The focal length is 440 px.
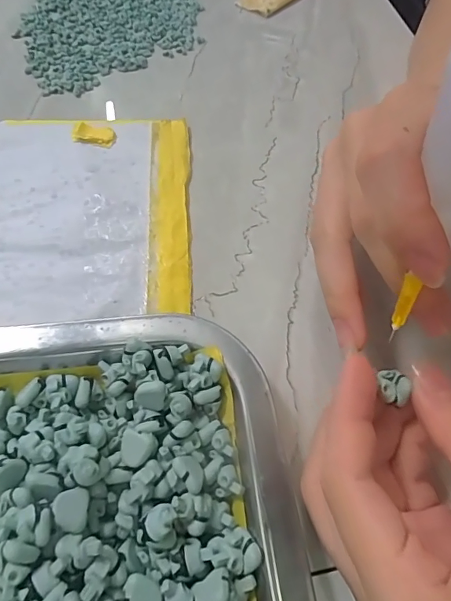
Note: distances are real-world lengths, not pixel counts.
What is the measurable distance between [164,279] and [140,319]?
0.101 ft

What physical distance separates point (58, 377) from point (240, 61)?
240mm

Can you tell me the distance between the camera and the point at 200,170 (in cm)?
24.1

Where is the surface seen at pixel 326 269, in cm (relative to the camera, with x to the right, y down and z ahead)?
(3.8, -1.3, 17.3)

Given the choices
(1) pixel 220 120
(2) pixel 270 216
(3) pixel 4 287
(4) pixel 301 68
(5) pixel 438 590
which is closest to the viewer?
(5) pixel 438 590

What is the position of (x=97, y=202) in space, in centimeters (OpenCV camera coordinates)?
(-6.7, -5.1, 22.1)

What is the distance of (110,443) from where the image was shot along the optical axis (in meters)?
0.163

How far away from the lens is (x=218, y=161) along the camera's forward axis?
0.246 m

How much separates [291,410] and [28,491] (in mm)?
104

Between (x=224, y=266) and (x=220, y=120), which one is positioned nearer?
(x=224, y=266)

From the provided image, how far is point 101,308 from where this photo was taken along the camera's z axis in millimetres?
199

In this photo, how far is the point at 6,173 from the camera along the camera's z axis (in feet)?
0.731

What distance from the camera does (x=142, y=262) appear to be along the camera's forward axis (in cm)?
21.1

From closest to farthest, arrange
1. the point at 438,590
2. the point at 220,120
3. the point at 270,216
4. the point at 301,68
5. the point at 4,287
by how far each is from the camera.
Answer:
the point at 438,590 → the point at 4,287 → the point at 270,216 → the point at 220,120 → the point at 301,68

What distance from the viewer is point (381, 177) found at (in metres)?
0.135

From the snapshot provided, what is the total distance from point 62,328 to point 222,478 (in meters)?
0.084

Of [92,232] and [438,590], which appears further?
[92,232]

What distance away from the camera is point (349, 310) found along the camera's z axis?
17.0cm

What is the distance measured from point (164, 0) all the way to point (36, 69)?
120mm

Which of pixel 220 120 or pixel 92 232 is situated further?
pixel 220 120

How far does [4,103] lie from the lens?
0.820ft

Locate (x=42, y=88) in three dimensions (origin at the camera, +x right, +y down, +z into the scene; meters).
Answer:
(-0.116, -0.134, 0.258)

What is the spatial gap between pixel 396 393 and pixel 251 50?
0.824 feet
